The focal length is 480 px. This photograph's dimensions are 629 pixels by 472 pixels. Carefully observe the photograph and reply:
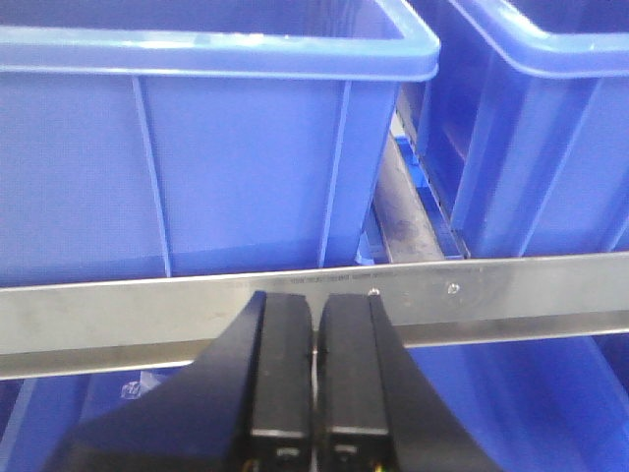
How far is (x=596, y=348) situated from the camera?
0.74 metres

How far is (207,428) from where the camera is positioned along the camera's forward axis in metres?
0.07

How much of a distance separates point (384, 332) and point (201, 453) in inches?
2.04

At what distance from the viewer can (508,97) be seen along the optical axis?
28.2 centimetres

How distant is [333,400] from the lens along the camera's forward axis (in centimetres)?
8.0

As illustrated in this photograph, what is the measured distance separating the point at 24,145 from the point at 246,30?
1.178 ft

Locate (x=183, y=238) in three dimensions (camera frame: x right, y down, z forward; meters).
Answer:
(-0.073, 0.014, 0.298)

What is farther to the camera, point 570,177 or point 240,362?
point 570,177

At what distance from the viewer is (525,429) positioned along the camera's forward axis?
2.666 ft

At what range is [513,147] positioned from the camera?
0.952ft

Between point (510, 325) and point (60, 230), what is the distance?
325 millimetres

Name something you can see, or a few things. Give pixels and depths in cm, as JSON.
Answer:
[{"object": "blue plastic bin", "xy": [198, 147], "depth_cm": 25.9}, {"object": "shiny metal rail", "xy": [119, 315], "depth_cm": 31.8}]

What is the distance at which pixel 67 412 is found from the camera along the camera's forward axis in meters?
0.75

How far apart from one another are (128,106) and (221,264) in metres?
0.12

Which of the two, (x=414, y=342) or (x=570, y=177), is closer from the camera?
(x=570, y=177)

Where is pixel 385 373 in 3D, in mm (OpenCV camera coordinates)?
(15, 28, 88)

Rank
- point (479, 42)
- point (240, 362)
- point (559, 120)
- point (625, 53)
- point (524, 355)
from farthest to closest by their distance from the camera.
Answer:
point (524, 355) > point (479, 42) > point (559, 120) > point (625, 53) > point (240, 362)

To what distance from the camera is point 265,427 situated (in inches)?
3.08
